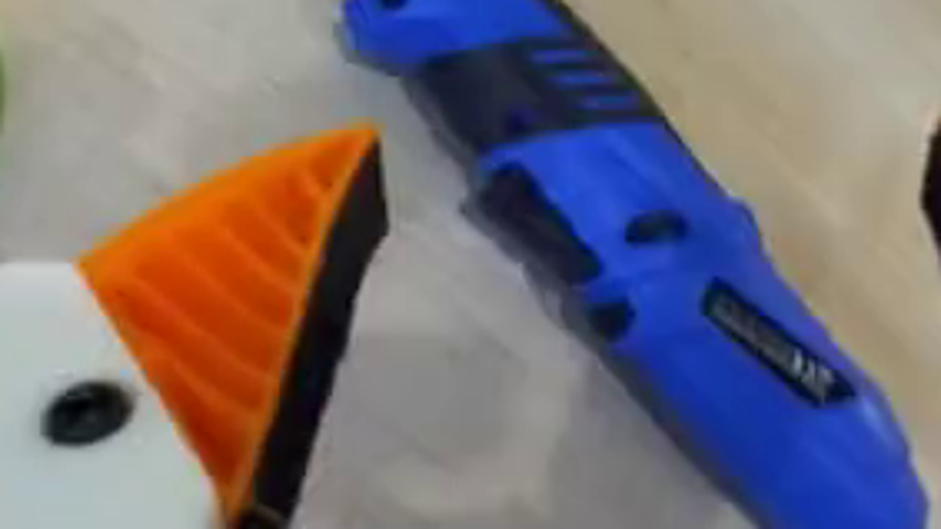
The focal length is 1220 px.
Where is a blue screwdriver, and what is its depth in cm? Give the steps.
Position in the image: (650, 267)
Edges: (582, 339), (740, 202)
Size in pixels = sqrt((740 - 582)**2 + (339 - 202)**2) = 209 px
Physical size ~ 5.3 cm
Depth = focal length * physical size / size in pixels = 1220 * 5.3 / 209 = 30.9 cm
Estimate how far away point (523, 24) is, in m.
0.291
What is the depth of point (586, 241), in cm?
29.2
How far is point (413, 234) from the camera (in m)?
0.308
